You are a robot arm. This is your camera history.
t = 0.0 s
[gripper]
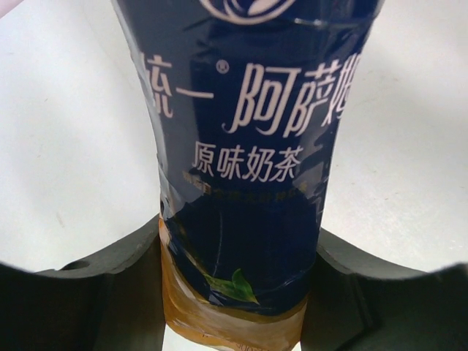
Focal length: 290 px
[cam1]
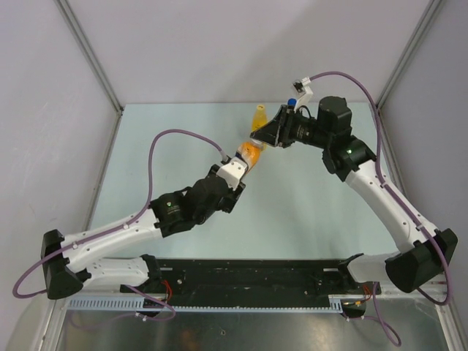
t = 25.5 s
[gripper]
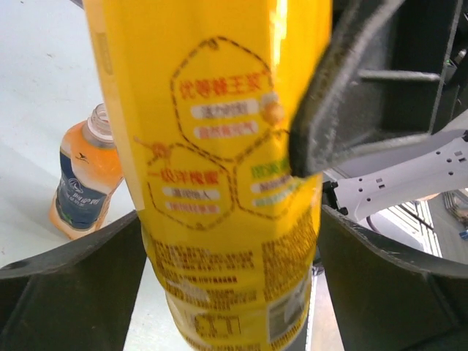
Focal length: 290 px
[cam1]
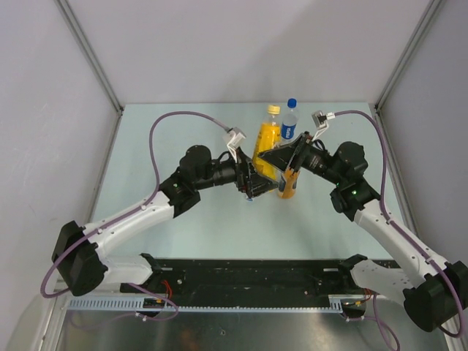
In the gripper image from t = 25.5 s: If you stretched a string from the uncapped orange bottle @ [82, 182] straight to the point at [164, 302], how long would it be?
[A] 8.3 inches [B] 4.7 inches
A
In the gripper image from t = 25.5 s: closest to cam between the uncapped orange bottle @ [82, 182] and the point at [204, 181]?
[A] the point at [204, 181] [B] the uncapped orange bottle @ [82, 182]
A
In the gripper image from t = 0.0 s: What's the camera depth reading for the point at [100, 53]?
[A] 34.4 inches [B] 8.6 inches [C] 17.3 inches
C
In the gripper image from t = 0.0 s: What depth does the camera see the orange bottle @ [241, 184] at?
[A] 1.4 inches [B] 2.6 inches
B
